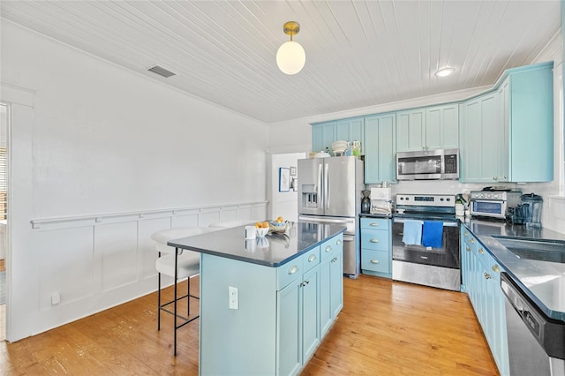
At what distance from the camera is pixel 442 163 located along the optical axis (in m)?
3.58

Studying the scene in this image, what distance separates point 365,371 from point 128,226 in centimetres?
284

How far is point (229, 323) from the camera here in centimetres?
164

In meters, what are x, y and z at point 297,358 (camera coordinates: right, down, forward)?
(0.10, 1.12, 1.71)

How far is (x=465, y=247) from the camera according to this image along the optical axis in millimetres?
2951

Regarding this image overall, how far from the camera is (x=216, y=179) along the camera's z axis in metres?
4.31

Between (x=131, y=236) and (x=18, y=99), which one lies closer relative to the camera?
(x=18, y=99)

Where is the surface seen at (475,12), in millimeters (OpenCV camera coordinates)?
(1486, -1350, 2002)

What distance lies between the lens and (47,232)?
2445mm

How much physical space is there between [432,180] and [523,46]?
1.86 m

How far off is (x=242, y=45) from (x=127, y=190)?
2.09 meters

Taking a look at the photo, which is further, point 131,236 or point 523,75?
point 131,236

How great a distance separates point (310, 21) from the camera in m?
2.12

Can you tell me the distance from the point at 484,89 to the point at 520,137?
1409mm

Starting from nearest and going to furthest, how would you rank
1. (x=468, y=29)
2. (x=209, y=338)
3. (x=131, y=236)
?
1. (x=209, y=338)
2. (x=468, y=29)
3. (x=131, y=236)

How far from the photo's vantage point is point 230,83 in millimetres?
3385

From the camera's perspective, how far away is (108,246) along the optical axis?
9.51 ft

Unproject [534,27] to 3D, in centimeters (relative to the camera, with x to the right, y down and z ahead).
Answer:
(214, -136, 220)

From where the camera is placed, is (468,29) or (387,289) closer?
(468,29)

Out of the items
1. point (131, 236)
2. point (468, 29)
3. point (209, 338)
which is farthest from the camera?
point (131, 236)

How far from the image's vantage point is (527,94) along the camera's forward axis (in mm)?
2445

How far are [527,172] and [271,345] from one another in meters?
2.81

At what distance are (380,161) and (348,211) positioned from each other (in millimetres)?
977
